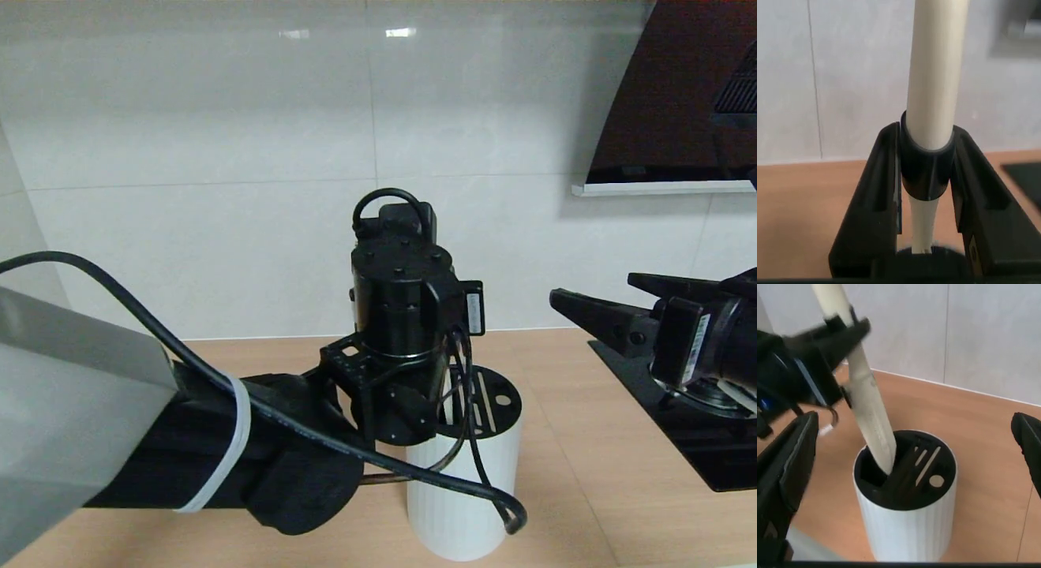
At what distance from the camera does pixel (794, 194) appear? (in centimeters) -> 54.5
At what distance from the camera does pixel (858, 116) appear? (in centimeters) -> 66.7
At what distance from the camera does pixel (877, 113) appear? (in centimeters) -> 67.2
At what distance from the camera does pixel (774, 131) appear? (in centimeters) -> 63.7
At what distance from the camera does pixel (1014, 84) appear? (in centimeters) -> 72.0
At what distance from the camera does pixel (796, 264) appear? (in centimeters) -> 41.6
